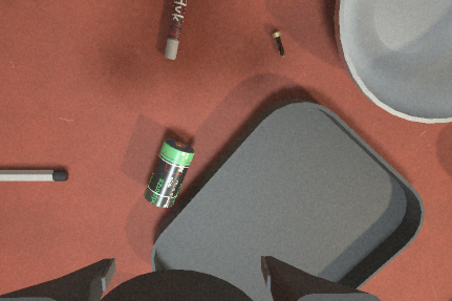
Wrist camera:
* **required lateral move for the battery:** left
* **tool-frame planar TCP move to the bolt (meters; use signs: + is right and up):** [+0.06, +0.11]
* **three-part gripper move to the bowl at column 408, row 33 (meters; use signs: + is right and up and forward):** [+0.16, +0.12, +0.12]
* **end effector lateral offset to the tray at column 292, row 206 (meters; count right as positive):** +0.09
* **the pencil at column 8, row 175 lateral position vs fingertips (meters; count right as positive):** -0.15
